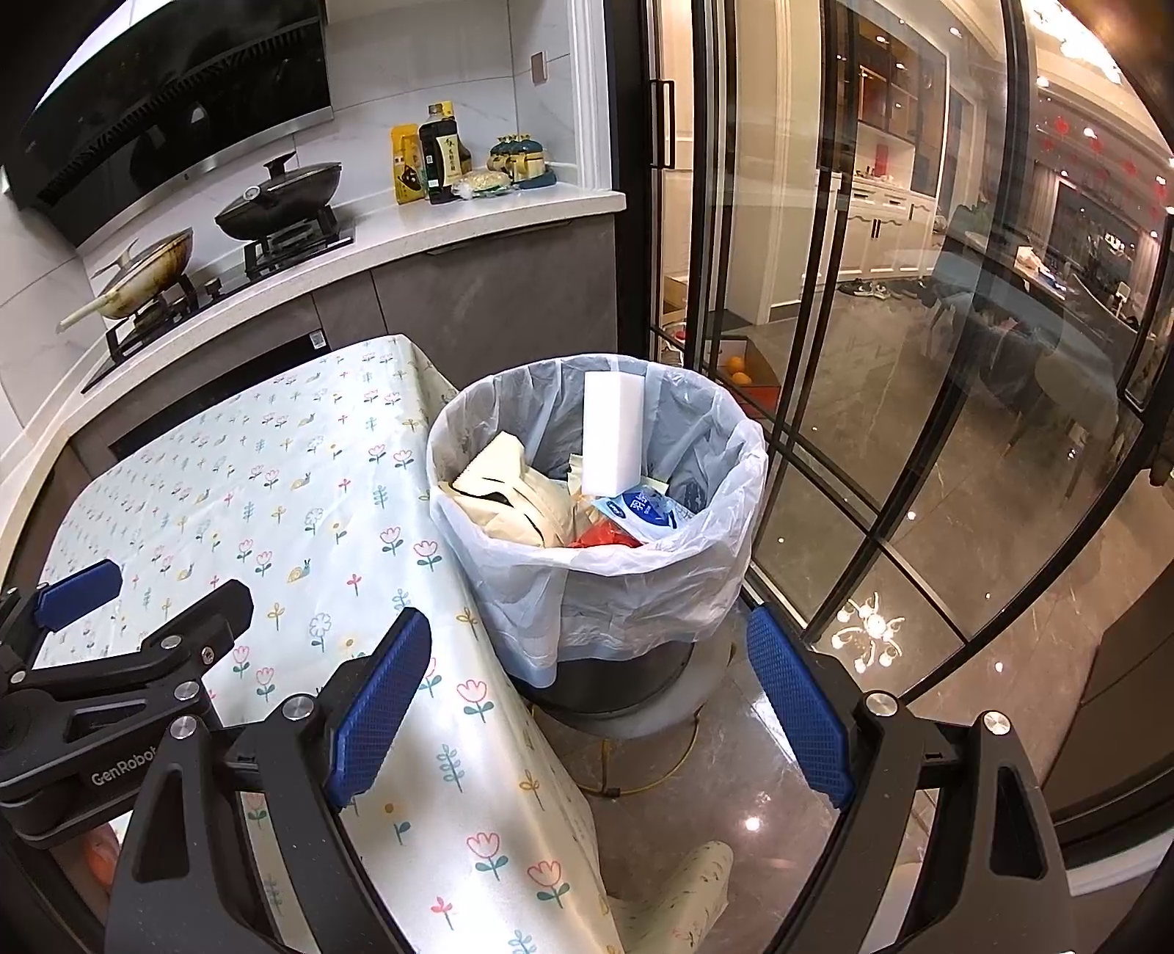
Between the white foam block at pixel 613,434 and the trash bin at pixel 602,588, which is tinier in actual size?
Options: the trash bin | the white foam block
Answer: the white foam block
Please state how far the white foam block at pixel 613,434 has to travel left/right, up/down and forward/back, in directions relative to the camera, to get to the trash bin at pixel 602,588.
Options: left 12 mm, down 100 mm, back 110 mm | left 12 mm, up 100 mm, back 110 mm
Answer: left 12 mm, down 100 mm, back 110 mm
